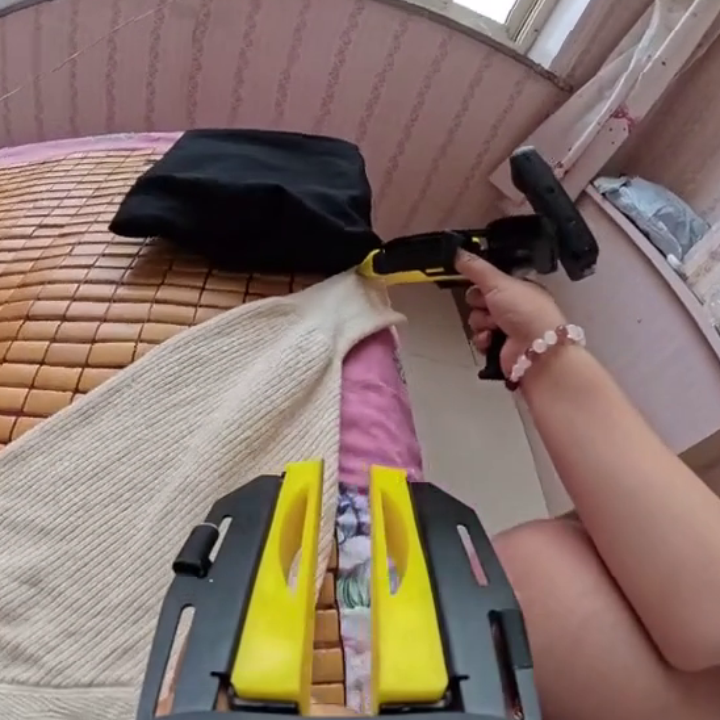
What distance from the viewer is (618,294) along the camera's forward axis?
1.215 m

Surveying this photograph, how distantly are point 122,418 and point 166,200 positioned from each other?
0.290 metres

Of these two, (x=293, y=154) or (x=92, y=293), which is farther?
(x=293, y=154)

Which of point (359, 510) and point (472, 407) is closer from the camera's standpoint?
point (359, 510)

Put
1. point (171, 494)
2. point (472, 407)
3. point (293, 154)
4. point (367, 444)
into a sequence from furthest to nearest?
point (472, 407), point (293, 154), point (367, 444), point (171, 494)

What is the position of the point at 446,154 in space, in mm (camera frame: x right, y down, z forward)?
(379, -948, 1574)

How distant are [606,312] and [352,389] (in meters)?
1.281

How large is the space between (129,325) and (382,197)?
158.4 centimetres

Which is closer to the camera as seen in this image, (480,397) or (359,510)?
(359,510)

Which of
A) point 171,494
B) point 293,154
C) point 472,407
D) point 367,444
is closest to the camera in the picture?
point 171,494

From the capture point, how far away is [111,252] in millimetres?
450

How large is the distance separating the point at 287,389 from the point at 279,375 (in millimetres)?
20

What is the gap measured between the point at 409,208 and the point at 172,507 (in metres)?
1.803

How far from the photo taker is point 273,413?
360mm

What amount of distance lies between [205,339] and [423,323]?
4.821ft

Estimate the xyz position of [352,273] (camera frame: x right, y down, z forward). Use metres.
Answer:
(-0.010, -0.120, 0.520)

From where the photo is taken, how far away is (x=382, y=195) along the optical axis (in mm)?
1729

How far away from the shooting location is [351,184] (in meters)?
0.595

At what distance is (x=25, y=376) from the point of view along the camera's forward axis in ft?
0.991

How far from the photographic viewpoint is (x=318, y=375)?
41.0cm

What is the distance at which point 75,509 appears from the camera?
9.49 inches

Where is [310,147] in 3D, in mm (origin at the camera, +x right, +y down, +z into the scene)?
(-86, -403, 654)

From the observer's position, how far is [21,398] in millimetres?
285
